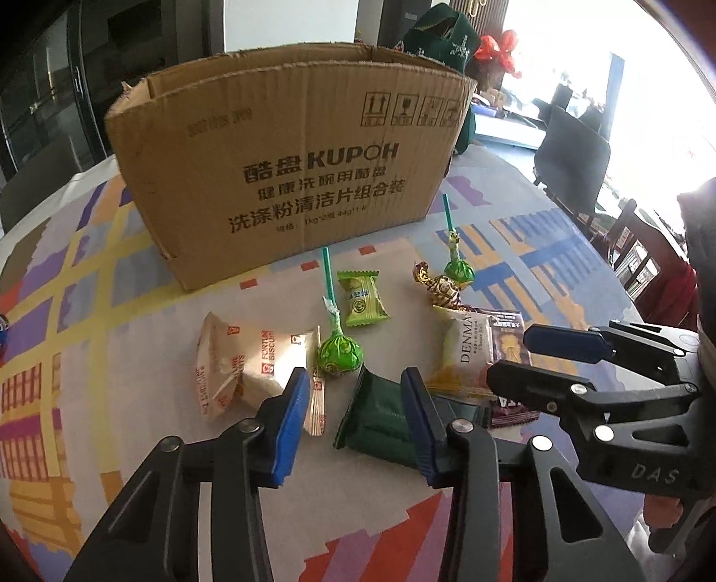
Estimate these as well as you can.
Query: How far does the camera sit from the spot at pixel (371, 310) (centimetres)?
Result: 18.3 cm
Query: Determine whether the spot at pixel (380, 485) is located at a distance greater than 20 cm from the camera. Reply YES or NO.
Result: NO
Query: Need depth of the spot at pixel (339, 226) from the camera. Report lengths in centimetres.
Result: 20.8 cm
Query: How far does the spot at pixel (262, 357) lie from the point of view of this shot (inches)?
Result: 5.2 in
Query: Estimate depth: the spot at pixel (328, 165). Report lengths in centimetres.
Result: 15.3 cm
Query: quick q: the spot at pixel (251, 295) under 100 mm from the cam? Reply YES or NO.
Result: NO
